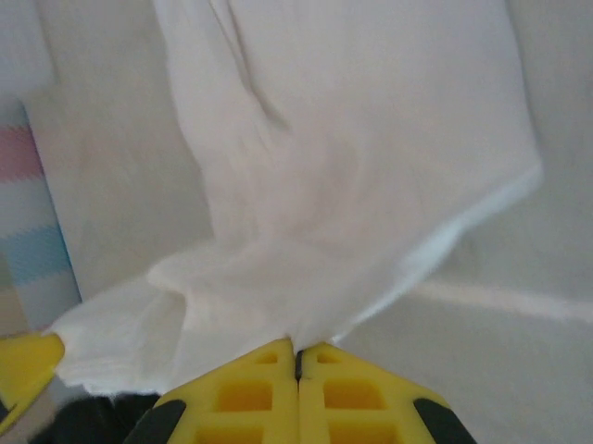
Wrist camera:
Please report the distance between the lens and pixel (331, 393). 2.8 inches
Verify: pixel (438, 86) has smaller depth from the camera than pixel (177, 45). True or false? true
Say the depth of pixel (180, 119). 12.7 inches
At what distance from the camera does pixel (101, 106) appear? 16.1 inches
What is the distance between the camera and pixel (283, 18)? 9.0 inches
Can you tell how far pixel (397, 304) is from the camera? 9.1 inches
